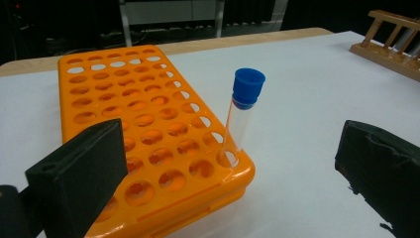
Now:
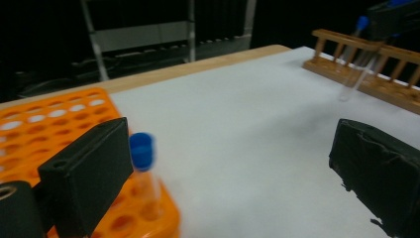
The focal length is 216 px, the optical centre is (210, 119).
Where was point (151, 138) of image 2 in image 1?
[259, 74]
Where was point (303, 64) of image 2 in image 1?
[351, 48]
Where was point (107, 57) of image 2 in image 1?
[133, 31]
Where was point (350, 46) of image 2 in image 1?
[410, 28]
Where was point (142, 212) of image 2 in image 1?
[217, 159]
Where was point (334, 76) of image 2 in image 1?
[386, 62]
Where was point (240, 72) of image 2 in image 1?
[284, 50]
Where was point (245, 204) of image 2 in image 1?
[302, 171]
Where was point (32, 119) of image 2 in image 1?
[94, 67]
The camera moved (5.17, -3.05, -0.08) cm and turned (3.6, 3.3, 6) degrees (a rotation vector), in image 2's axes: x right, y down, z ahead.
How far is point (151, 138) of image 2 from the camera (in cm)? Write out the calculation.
Same point in image 1: (259, 74)
Lens distortion: small
With the camera's turn undone = (259, 74) rotated by (-3.6, -3.3, -6) degrees = (241, 84)
Shift in x = 241 - 151 = 90 px
Pixels from centre = 241 - 210 = 31 px
Depth = (focal length * move right - pixels from centre * move ahead) / shift = (216 * 5.17 - 31 * (-0.08)) / 90 = (1116.72 - (-2.48)) / 90 = 1119.2 / 90 = 12.4 cm
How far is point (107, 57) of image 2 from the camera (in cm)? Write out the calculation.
Same point in image 1: (133, 31)
Lens distortion: small
With the camera's turn undone = (133, 31) rotated by (-3.6, -3.3, -6) degrees = (112, 54)
Shift in x = 112 - 107 = 5 px, too small to triangulate
Estimated depth ~ 202.0 cm
